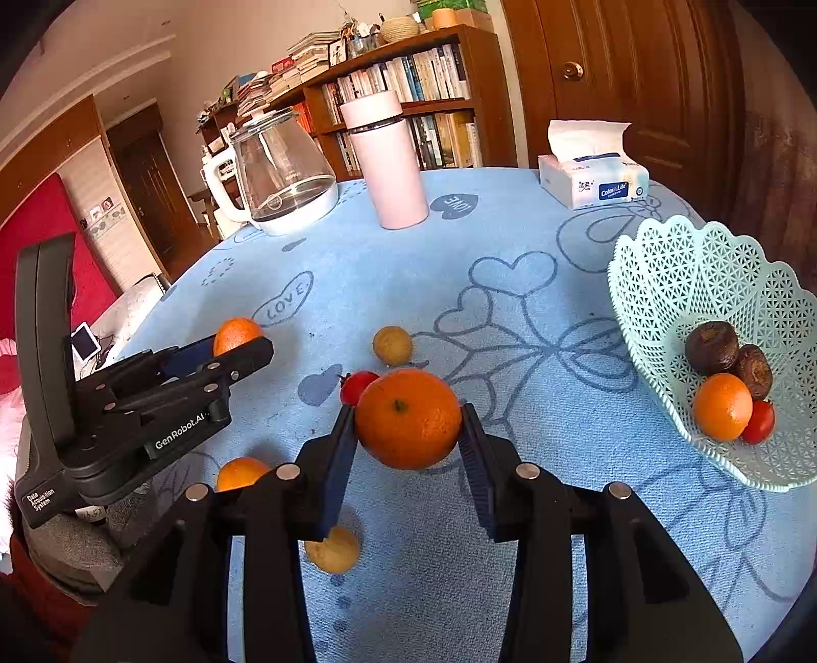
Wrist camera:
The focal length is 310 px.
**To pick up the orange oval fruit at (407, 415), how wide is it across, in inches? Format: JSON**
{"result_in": 1.5}

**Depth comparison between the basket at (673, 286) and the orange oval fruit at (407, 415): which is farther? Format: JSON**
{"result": "basket"}

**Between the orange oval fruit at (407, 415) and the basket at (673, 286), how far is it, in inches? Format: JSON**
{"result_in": 9.0}

